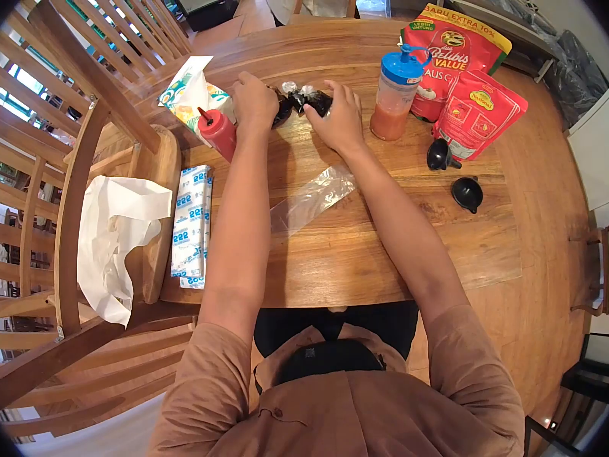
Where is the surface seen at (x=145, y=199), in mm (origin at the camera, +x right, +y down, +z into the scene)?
(-243, -44, 296)

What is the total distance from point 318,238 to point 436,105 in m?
0.332

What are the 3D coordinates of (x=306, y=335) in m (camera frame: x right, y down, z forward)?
(0.005, 0.245, 0.503)

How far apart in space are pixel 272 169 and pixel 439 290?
1.115ft

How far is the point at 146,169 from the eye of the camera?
0.391 m

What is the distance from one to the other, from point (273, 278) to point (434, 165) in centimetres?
35.3

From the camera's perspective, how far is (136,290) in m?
0.349

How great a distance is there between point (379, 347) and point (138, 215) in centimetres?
54.3

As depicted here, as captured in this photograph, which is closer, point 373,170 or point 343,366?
point 373,170

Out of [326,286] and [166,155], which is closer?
[326,286]

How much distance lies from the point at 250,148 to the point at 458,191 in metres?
0.357

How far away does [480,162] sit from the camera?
0.366 meters

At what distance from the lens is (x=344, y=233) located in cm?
38.5

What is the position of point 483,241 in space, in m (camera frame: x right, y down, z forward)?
(0.327, 0.025, 0.338)

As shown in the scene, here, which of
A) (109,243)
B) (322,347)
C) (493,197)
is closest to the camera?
(109,243)

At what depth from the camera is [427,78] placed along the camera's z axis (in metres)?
0.295

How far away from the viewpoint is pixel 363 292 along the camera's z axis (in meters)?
0.361

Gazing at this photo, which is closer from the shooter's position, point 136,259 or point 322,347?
point 136,259

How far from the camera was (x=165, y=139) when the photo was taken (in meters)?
0.419

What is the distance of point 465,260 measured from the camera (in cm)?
34.1

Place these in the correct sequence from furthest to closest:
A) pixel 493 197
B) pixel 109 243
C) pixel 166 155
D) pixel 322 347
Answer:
pixel 322 347, pixel 166 155, pixel 493 197, pixel 109 243

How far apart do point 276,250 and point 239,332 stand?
0.180 m

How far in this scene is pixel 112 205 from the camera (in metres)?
0.279
